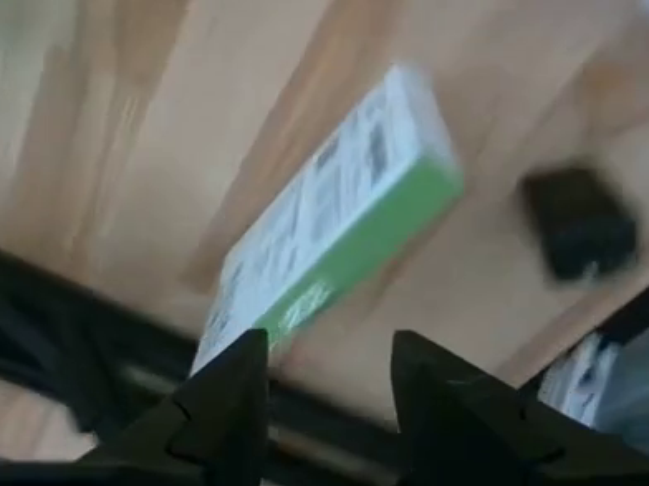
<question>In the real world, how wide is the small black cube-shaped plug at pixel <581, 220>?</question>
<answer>approximately 1.1 inches</answer>
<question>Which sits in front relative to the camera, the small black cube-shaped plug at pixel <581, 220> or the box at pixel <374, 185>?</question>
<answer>the box</answer>
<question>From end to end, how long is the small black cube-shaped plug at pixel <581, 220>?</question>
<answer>approximately 1.7 inches</answer>
